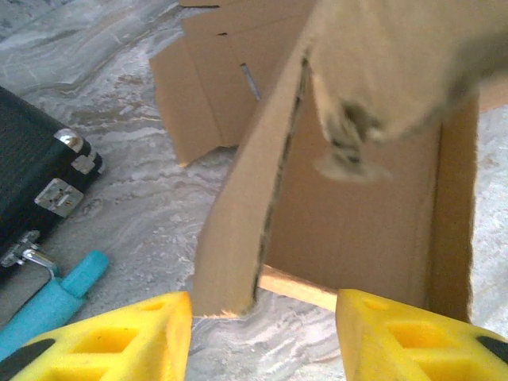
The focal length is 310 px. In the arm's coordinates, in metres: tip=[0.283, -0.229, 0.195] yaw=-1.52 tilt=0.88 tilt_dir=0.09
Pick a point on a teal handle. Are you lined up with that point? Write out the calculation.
Teal handle: pixel (59, 294)
Where the gripper would land if lowered straight down: (272, 325)
Error right in the picture ~ -0.166 m
Error up in the picture ~ 0.020 m
Picture right, in the arm's axes = (cos(yaw), sin(yaw)) = (cos(-1.52), sin(-1.52)) = (0.051, -0.999)
Picture up, in the arm's axes = (-sin(yaw), cos(yaw)) = (0.999, 0.051)
Move = error right * picture right + error up * picture up = -0.166 * (0.051, -0.999) + 0.020 * (0.999, 0.051) = (0.012, 0.167) m
Goal = tip + move = (0.283, -0.229) + (0.012, 0.167) = (0.295, -0.062) m
Distance to move = sqrt(0.012**2 + 0.167**2) = 0.167 m
Lined up (within 0.02 m)? 0.167 >= 0.02, so no
